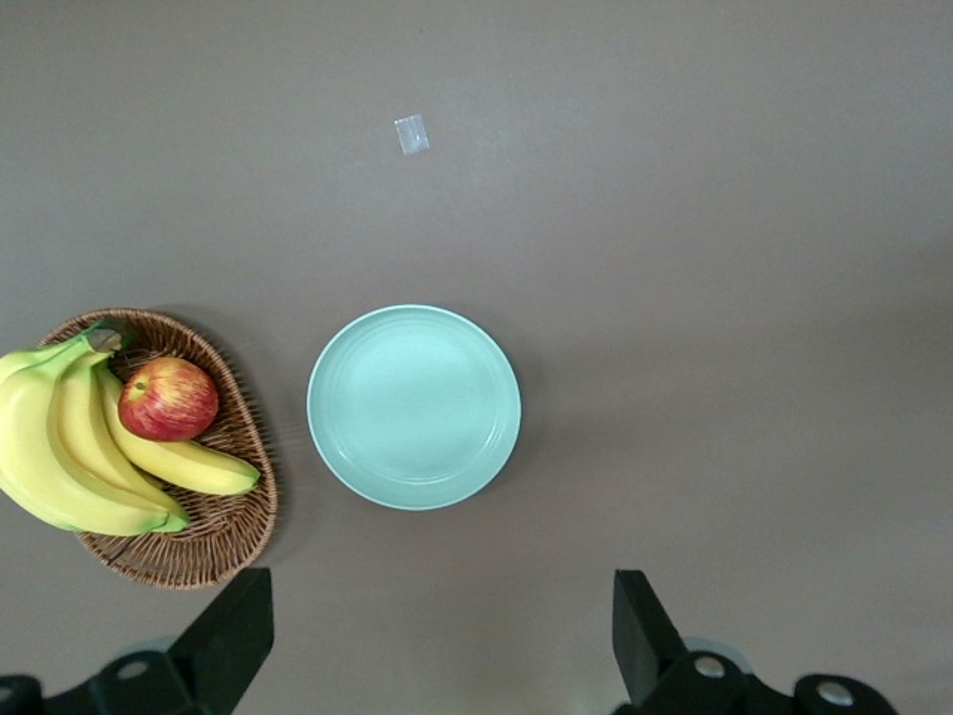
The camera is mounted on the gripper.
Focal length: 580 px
For the fingertips to be even with the red-yellow apple at (169, 398), the arm must advance 0.32 metres.
From the end effector fingertips to the pale mint plate at (416, 407) it is 0.39 metres.
In gripper coordinates, the offset from the fingertips to the small pale tag at (413, 134) is 0.05 metres left, 0.23 metres up and 0.37 metres forward.
